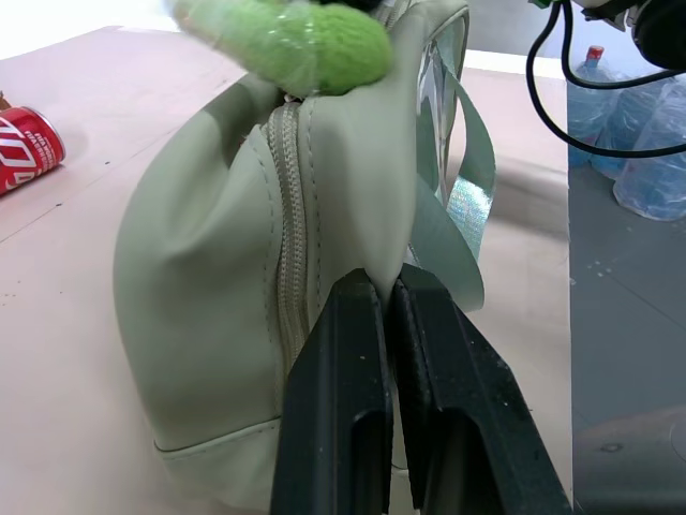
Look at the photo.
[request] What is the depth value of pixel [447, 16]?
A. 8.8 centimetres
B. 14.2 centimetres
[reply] B. 14.2 centimetres
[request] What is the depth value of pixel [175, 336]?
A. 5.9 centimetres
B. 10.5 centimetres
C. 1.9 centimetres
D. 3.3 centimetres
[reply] B. 10.5 centimetres
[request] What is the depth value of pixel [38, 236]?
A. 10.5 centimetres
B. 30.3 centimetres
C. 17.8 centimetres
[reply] B. 30.3 centimetres
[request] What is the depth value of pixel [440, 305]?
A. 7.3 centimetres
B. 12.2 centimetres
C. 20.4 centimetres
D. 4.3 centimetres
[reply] A. 7.3 centimetres
